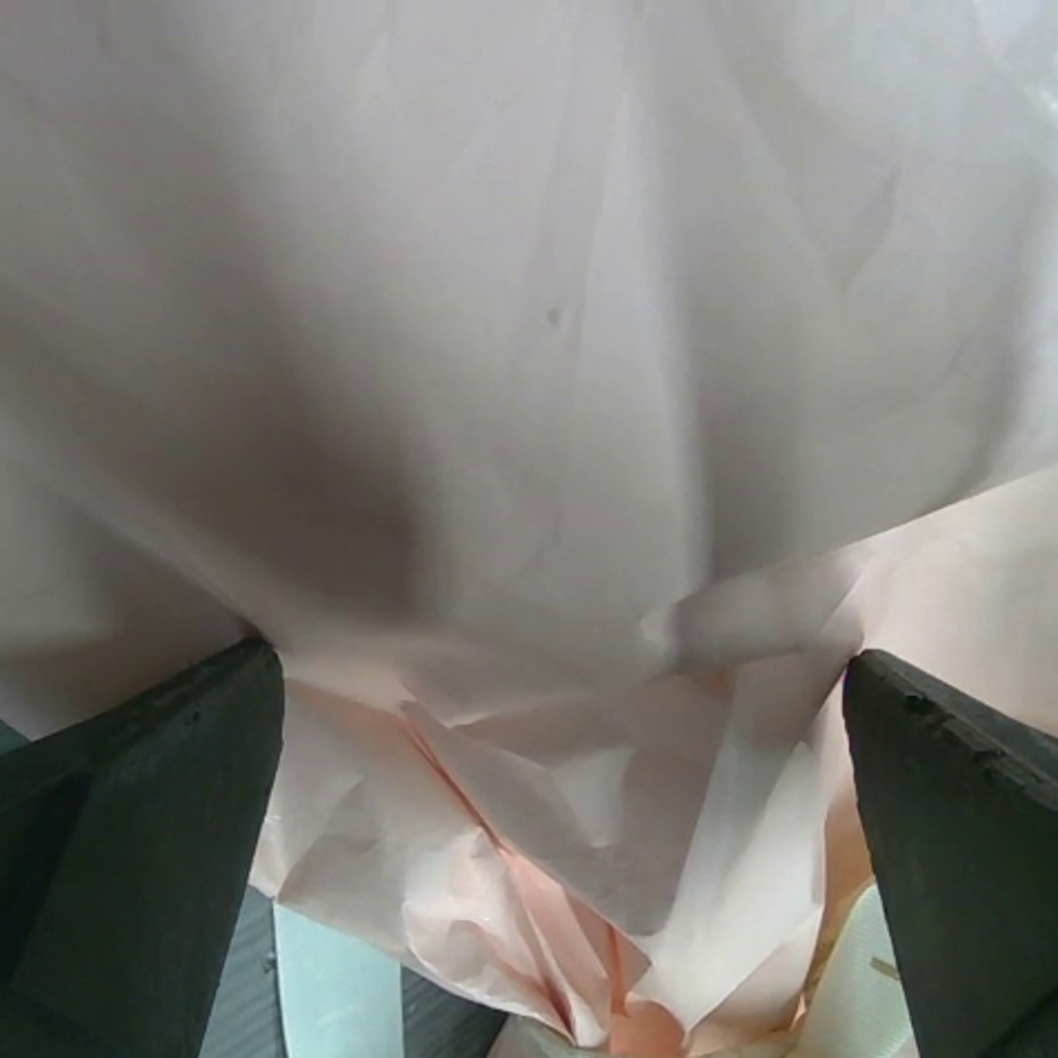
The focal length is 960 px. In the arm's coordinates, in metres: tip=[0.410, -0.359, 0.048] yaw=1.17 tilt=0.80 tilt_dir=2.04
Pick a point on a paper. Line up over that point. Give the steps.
Paper: pixel (478, 343)
Where the gripper would land: (557, 654)
Offset right in the picture: about -0.012 m
Offset up in the picture: about 0.049 m
Picture right, in the arm's axes = (cos(yaw), sin(yaw)) = (cos(1.17), sin(1.17)) = (0.390, 0.921)
Picture up, in the arm's axes = (-sin(yaw), cos(yaw)) = (-0.921, 0.390)
Move = offset right * picture right + offset up * picture up = -0.012 * (0.390, 0.921) + 0.049 * (-0.921, 0.390) = (-0.050, 0.008) m
Target = tip + move = (0.410, -0.359) + (-0.050, 0.008) = (0.360, -0.351) m
Distance to move = sqrt((-0.050)^2 + 0.008^2) = 0.051 m
Lined up before moving (within 0.02 m)? 0.051 >= 0.02, so no
